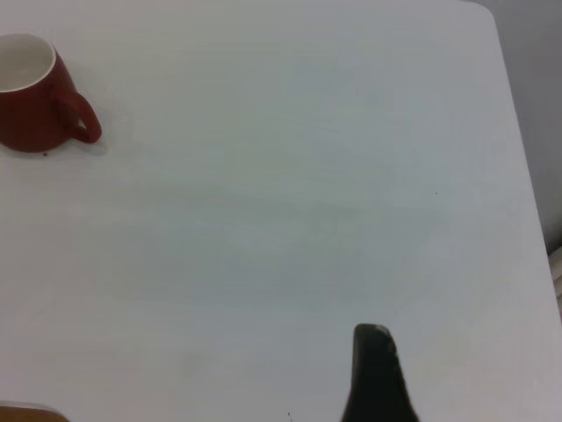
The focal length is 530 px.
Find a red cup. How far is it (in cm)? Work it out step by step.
Location: (41, 105)
Edges: (50, 45), (50, 149)
Span in pixels = 149 − 45 = 104 px
Actual span ≈ 10.2 cm
Depth = focal length × actual span / span in pixels = 530 × 10.2 / 104 = 52.0 cm
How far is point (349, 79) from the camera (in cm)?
63.7
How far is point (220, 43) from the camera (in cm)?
65.3
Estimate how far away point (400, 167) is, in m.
0.576
